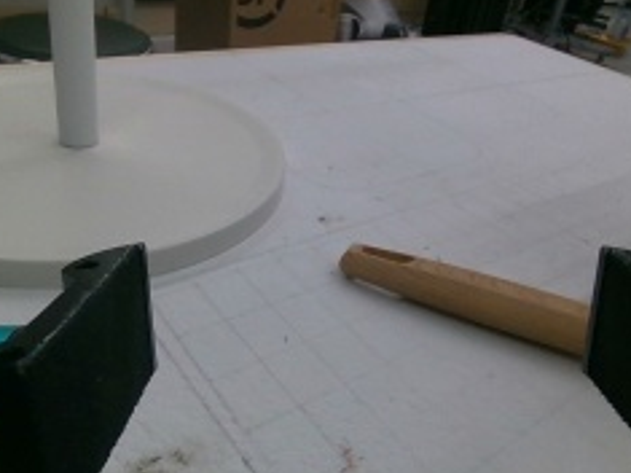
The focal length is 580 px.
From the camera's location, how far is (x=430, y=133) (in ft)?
1.33

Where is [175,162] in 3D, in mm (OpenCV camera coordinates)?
(-70, -37, 294)

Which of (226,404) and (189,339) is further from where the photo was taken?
(189,339)

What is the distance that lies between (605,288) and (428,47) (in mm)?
547

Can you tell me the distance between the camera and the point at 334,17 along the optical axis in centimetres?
202.8

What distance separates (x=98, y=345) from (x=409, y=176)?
0.919ft

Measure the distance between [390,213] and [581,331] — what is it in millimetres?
117

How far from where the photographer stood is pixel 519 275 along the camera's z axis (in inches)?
10.74

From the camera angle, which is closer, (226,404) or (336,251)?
(226,404)

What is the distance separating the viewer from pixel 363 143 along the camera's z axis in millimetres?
376

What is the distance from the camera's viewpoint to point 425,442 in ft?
0.60

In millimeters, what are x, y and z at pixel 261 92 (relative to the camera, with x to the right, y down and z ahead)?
(-39, -104, 425)

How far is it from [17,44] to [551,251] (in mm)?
1052

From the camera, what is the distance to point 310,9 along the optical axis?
1925 mm

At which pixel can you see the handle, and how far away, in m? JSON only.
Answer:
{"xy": [476, 296], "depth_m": 0.230}

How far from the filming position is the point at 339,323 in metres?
0.23

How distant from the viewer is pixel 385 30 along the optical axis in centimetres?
240.5

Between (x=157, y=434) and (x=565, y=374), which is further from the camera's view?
(x=565, y=374)
